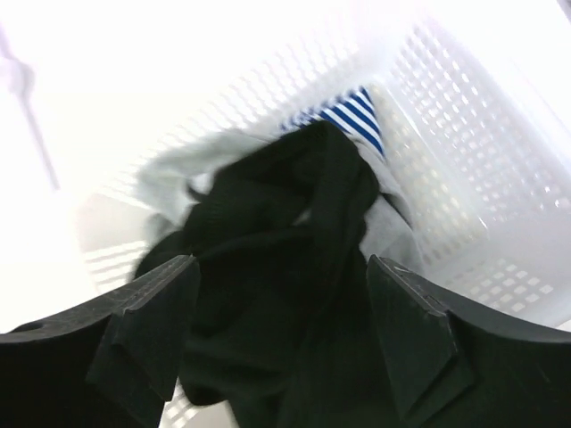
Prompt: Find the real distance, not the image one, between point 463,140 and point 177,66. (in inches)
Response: 11.9 in

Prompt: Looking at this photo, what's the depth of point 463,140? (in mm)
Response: 288 mm

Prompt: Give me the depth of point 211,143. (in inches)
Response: 10.4 in

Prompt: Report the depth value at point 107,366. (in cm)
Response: 7.3 cm

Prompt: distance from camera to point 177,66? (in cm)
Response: 38.7 cm

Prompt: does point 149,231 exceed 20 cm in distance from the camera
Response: yep

